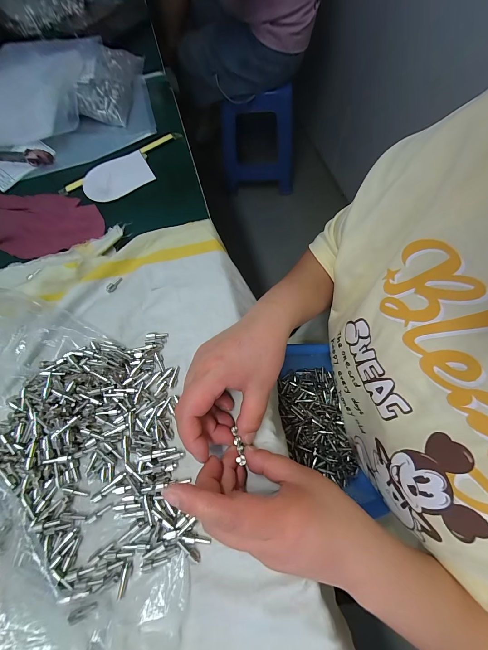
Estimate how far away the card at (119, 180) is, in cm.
39.2
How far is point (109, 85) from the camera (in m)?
0.446
